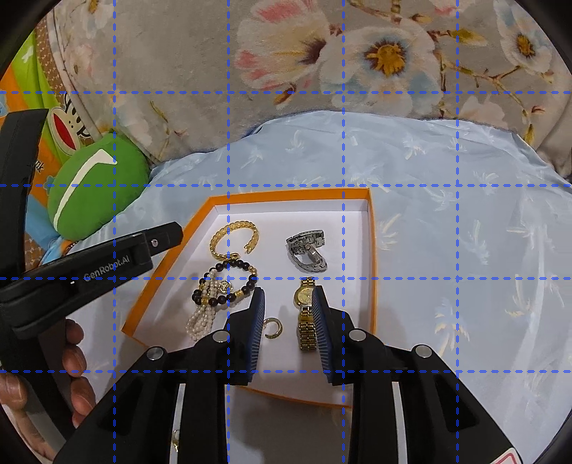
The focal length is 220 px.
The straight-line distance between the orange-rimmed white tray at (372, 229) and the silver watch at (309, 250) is 2.4 in.
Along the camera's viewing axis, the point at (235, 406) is 4.8 in out.
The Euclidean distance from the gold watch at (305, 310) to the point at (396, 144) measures 10.4 in.
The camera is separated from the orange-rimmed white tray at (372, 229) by 7.3 in.
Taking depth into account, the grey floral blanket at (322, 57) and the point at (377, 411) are 16.2 in apart.
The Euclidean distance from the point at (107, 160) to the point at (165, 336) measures 20.6 in.
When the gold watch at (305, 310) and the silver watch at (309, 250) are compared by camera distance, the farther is the silver watch.
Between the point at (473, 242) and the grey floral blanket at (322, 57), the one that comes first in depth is the point at (473, 242).
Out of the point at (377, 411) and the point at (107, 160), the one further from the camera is the point at (107, 160).
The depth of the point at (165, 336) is 6.9 in.
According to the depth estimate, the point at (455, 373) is 3.9 in from the camera.
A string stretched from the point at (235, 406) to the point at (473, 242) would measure 10.2 in.
